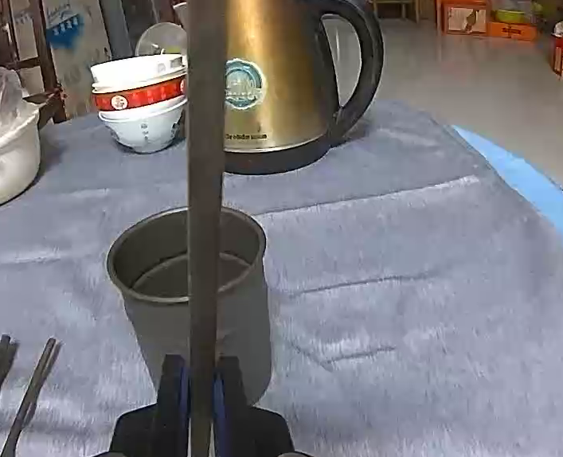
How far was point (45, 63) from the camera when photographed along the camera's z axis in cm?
143.3

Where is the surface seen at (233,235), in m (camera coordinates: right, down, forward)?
(-0.026, 0.004, 0.267)

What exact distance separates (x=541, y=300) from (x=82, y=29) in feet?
7.71

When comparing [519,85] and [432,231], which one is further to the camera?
[519,85]

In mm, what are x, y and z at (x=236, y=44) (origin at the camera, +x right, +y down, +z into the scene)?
(-39, -179, 451)

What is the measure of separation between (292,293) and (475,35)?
3.95 metres

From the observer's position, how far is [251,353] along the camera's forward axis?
0.836ft

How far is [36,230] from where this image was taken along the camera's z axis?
0.45 metres

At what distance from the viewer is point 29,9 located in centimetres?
137.3

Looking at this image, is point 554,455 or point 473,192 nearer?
point 554,455

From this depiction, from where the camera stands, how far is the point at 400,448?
0.799ft

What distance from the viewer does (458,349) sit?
300 millimetres

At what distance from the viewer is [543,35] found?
3.66 metres

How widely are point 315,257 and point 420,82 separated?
2456mm

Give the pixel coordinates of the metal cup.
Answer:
(177, 269)

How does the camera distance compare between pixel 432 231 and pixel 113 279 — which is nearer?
pixel 113 279

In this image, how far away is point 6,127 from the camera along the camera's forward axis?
1.547ft

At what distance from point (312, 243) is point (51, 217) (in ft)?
0.89
